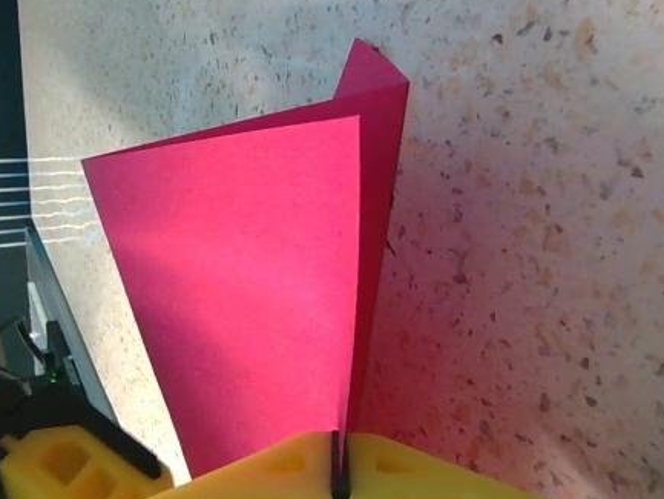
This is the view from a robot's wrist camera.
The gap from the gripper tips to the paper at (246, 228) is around 0.05m.
